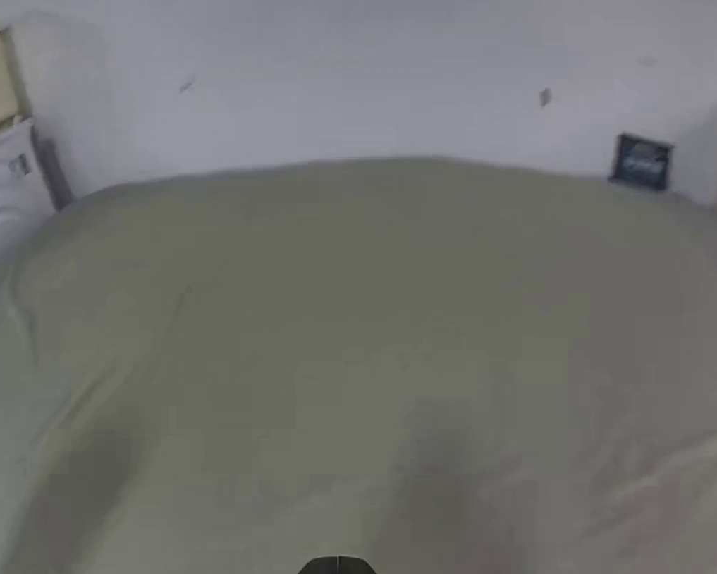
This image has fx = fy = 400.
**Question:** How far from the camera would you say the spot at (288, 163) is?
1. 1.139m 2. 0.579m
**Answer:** 1.

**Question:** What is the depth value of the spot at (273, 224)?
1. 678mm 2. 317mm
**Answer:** 1.

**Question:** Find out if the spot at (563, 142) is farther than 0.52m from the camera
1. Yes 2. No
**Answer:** 1.

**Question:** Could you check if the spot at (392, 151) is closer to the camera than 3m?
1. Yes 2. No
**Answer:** 1.

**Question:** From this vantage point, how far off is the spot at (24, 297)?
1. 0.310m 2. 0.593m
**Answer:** 2.

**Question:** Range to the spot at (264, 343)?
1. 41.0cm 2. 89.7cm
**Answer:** 1.

